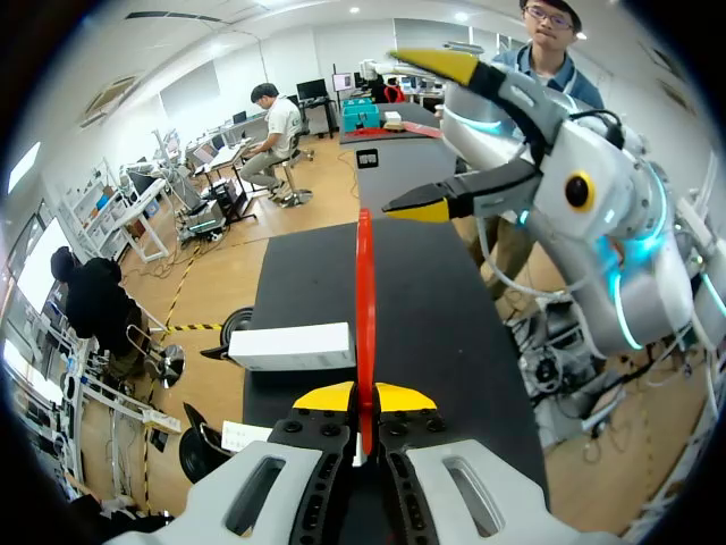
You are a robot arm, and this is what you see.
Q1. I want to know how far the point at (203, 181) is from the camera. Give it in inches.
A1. 136.3 in

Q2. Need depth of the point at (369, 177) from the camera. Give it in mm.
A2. 1734 mm

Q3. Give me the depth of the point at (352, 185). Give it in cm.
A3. 268.1 cm

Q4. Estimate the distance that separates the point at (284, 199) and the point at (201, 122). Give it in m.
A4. 4.020 m

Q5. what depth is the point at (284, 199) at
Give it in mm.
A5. 2488 mm

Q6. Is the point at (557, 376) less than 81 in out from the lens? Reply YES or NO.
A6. YES

